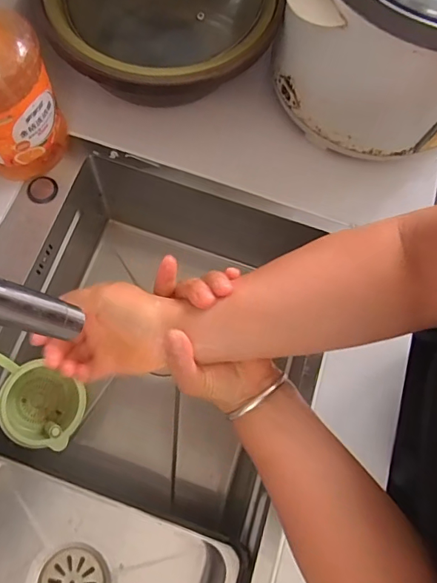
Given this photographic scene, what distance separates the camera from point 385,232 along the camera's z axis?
0.372m

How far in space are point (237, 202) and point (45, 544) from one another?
495 mm

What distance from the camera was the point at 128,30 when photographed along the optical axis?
1.955ft

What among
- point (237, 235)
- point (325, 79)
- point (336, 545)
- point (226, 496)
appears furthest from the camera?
point (226, 496)

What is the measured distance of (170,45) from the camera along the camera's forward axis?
2.004ft

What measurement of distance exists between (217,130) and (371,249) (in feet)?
1.292

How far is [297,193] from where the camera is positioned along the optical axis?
732mm

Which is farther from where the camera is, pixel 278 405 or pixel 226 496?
pixel 226 496

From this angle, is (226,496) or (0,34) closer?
(0,34)

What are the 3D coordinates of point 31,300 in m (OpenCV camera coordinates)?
(-0.100, 0.004, 0.235)

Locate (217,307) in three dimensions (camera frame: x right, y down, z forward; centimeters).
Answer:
(-0.1, 1.1, 36.0)

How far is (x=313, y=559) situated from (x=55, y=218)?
0.476 metres

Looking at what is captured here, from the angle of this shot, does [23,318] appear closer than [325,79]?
Yes

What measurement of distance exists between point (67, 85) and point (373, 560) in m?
0.619

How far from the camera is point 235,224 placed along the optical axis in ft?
2.208

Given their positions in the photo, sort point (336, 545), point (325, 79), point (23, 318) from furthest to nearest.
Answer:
point (325, 79), point (336, 545), point (23, 318)

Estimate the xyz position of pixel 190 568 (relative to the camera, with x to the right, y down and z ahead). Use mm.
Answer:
(-37, 333, 585)

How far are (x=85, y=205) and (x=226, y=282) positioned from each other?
0.472m

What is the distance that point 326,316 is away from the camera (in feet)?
1.236

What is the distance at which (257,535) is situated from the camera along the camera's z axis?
1.796ft

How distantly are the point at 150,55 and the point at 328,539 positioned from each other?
609mm

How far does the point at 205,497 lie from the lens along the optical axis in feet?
2.742

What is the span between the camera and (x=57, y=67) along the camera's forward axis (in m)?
0.574
